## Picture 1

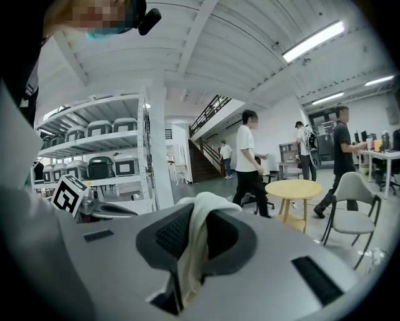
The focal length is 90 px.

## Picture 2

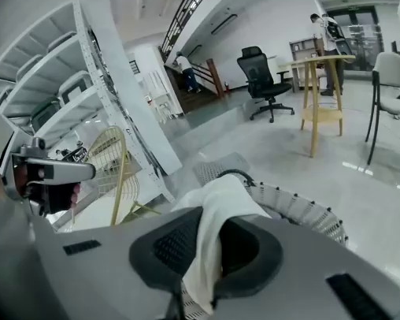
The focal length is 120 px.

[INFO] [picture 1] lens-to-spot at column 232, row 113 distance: 10.6 feet
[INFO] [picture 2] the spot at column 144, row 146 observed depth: 4.3 feet
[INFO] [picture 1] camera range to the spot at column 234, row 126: 14.1 feet
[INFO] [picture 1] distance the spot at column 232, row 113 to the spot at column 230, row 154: 5.2 feet
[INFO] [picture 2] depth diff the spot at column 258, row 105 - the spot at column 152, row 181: 2.5 feet
